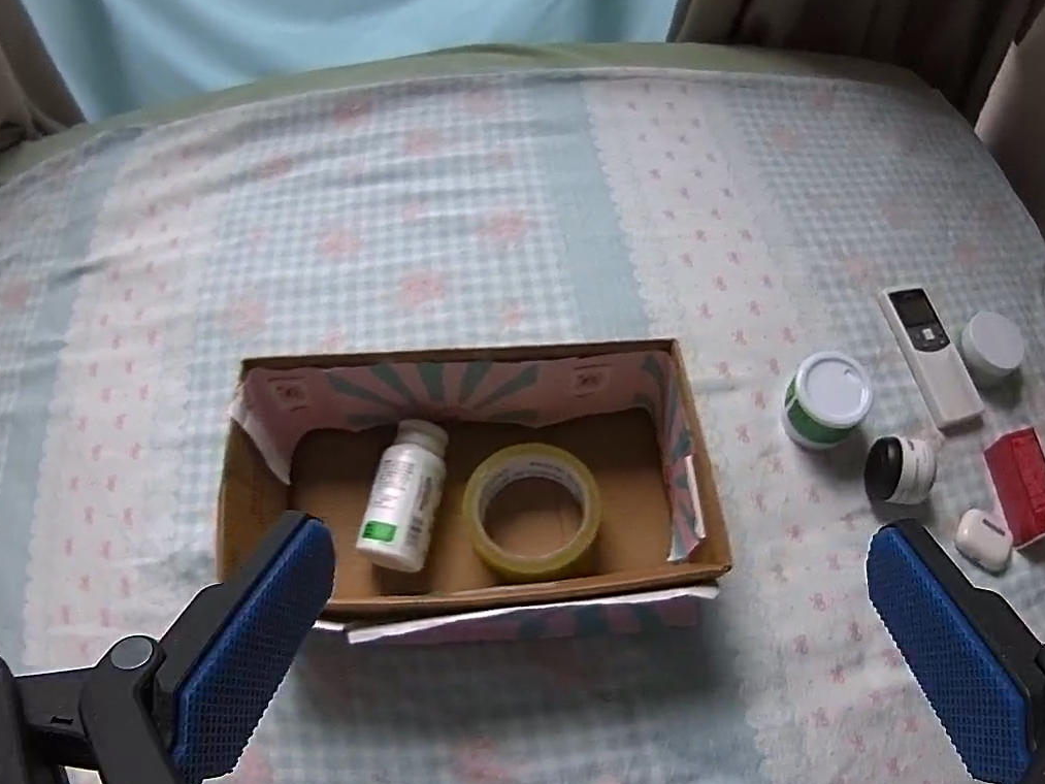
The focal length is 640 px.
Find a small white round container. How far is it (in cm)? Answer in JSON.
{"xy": [829, 394], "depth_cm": 48.7}
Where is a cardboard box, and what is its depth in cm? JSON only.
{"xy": [314, 422], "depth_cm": 46.1}
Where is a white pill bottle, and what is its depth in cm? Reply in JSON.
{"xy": [394, 534], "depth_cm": 39.5}
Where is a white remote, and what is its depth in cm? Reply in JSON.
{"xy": [933, 357], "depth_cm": 55.4}
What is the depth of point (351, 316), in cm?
54.0
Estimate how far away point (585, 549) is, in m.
0.41
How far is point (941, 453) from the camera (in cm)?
51.6
